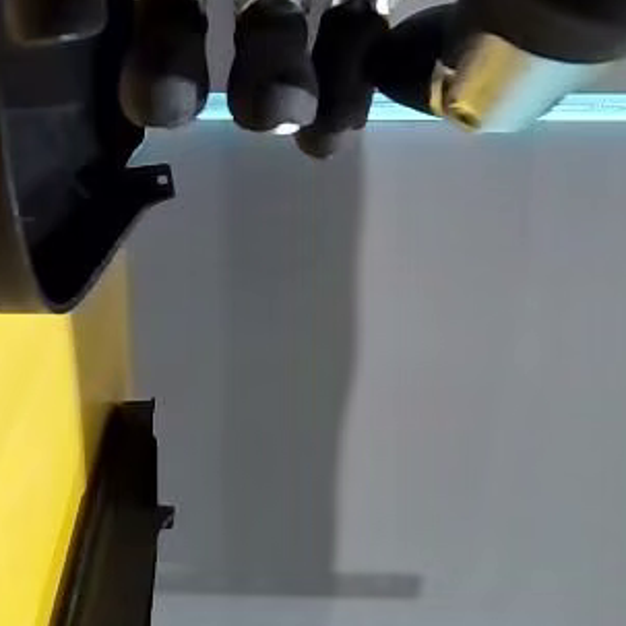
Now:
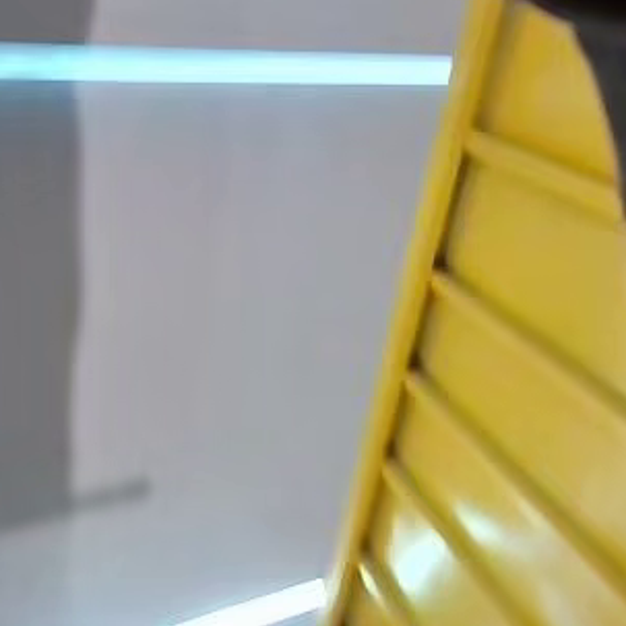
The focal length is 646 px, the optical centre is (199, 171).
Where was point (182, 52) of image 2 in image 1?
hidden
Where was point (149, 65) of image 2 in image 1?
hidden
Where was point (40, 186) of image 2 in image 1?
[319, 241]
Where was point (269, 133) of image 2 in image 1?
[593, 193]
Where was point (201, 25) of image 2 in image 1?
hidden
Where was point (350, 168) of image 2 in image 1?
out of view
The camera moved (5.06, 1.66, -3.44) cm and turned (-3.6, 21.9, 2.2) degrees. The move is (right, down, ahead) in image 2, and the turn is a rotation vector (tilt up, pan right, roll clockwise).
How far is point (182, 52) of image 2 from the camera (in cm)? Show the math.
In image 1: hidden, so can't triangulate
Depth ≈ 91.5 cm
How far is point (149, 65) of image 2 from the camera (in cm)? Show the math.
In image 1: hidden, so can't triangulate
Depth ≈ 90.3 cm
